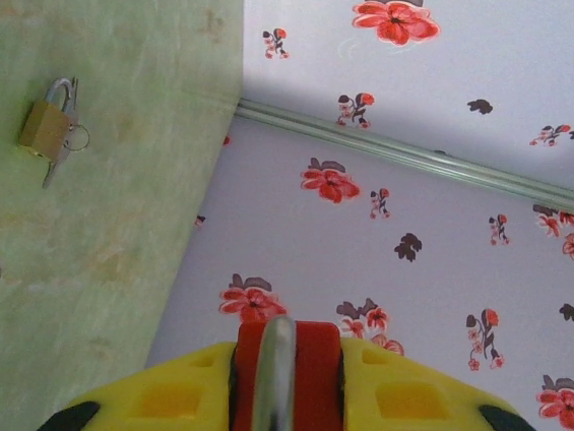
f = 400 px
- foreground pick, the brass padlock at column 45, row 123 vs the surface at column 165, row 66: The brass padlock at column 45, row 123
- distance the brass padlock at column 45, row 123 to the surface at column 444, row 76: 0.583 m
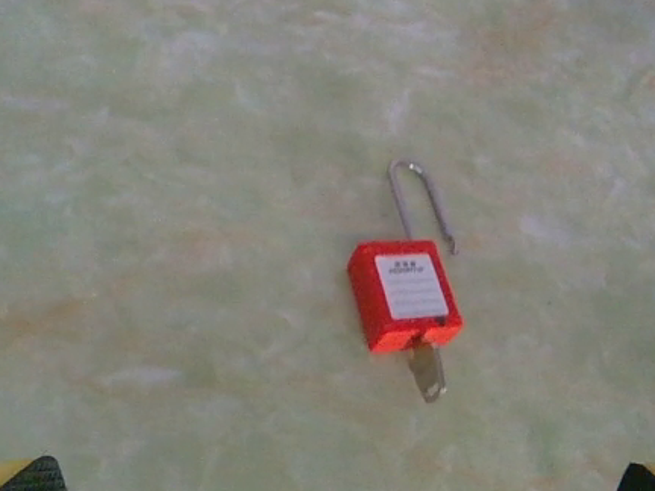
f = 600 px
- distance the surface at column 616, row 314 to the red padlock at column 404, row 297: 0.135 m
